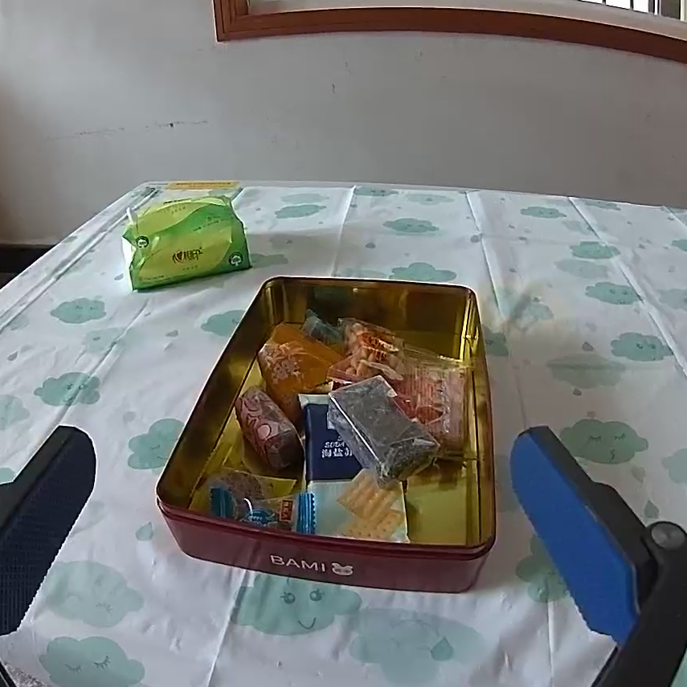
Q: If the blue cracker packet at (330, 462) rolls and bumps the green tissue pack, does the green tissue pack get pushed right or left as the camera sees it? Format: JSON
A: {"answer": "left"}
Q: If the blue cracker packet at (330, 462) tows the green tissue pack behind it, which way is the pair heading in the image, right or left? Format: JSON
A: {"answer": "right"}
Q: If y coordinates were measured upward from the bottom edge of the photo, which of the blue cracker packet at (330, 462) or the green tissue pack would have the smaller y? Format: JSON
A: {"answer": "the blue cracker packet"}
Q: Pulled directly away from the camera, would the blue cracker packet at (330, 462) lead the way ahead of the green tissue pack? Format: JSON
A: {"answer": "no"}
